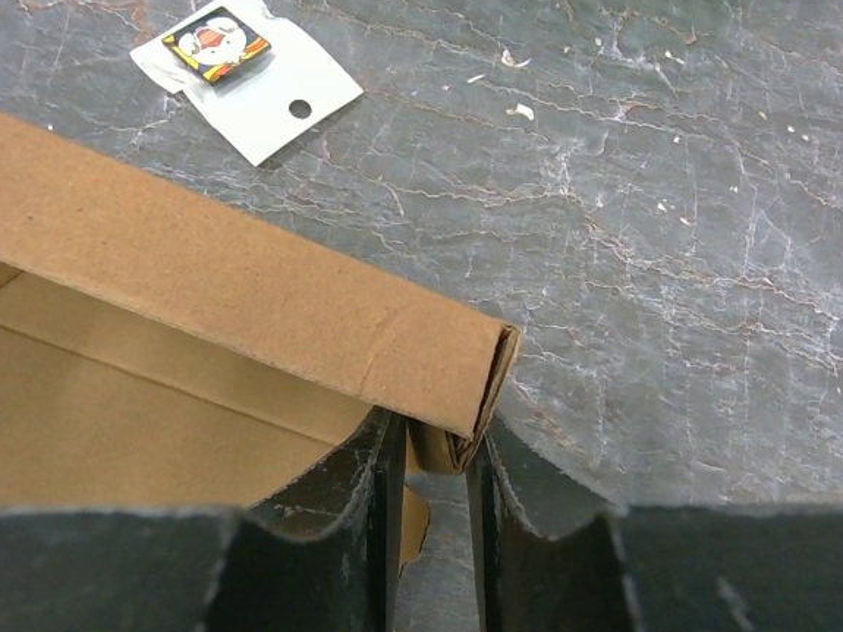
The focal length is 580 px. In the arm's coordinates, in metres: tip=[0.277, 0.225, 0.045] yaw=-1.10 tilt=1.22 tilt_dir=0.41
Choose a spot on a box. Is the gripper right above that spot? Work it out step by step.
Box: pixel (239, 269)
Going straight down, the gripper lands at: (433, 405)
Error right in the image ~ -0.041 m
Error up in the image ~ 0.012 m
Image right, in the arm's axes = (cos(yaw), sin(yaw)) = (cos(-1.10), sin(-1.10)) = (0.454, -0.891)
Image up, in the arm's axes = (-sin(yaw), cos(yaw)) = (0.891, 0.454)
Move = error right * image right + error up * image up = -0.041 * (0.454, -0.891) + 0.012 * (0.891, 0.454) = (-0.008, 0.042) m
Target = tip + move = (0.277, 0.225) + (-0.008, 0.042) = (0.269, 0.267) m
Distance to move = sqrt((-0.008)**2 + 0.042**2) = 0.043 m
Lined up (within 0.02 m)? 0.043 >= 0.02, so no
